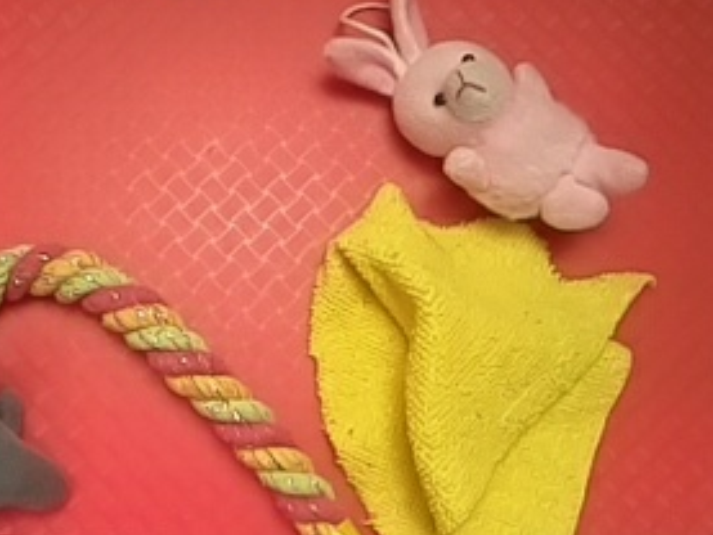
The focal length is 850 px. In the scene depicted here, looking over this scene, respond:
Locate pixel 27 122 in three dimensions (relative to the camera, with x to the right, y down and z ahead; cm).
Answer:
(-11.3, -5.2, 28.6)

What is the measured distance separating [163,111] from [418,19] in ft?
0.30

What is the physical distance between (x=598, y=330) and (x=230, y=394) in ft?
0.39

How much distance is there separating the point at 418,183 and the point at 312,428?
9.1 cm

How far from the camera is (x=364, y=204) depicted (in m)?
0.30

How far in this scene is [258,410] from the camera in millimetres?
267

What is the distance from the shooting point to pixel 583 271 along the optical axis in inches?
12.14

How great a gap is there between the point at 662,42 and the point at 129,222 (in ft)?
0.66

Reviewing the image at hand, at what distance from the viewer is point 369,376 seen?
0.28 meters

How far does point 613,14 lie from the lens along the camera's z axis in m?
0.33

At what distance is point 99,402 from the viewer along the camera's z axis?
0.27 meters

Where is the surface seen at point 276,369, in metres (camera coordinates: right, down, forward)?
(-0.026, 0.033, 0.283)

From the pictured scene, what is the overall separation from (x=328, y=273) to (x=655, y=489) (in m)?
0.13

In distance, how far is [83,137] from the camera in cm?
28.8

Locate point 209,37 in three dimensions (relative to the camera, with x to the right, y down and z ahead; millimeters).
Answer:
(-51, -82, 303)

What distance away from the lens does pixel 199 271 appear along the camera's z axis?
286mm

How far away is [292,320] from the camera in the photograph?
11.33 inches
